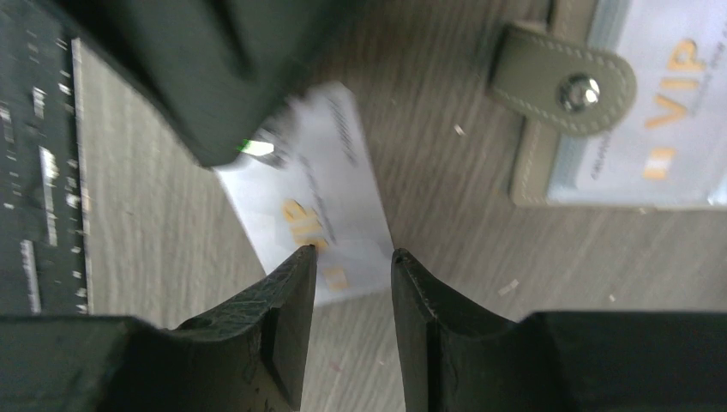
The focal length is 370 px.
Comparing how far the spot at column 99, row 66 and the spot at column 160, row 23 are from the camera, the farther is the spot at column 99, row 66.
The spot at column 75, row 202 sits 137 millimetres from the camera.
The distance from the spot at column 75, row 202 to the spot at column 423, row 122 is 132 millimetres.
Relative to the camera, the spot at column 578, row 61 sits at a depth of 93 millimetres.
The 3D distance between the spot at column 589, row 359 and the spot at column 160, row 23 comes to 86 millimetres.
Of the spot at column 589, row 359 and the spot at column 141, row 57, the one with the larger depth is the spot at column 141, row 57.
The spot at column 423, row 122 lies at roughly 130 millimetres from the camera.
